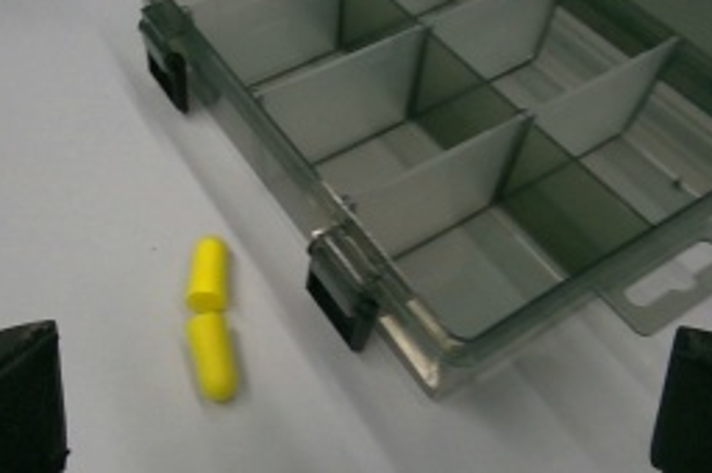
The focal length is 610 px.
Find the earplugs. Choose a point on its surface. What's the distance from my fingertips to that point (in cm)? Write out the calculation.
Where the fingertips would meet: pixel (344, 330), depth ≈ 11.2 cm
Earplugs: pixel (212, 321), depth ≈ 17.6 cm
Forward = object depth − fingertip depth = 17.6 − 11.2 = 6.4 cm
Right of the fingertips ≈ -3.3 cm
Down from the fingertips ≈ 0.1 cm
Distance = √(forward² + right² + down²) = √(6.4² + (-3.3)² + 0.1²) = 7.2 cm
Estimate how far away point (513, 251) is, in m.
0.198
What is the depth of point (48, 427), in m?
0.083
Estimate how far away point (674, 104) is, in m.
0.204
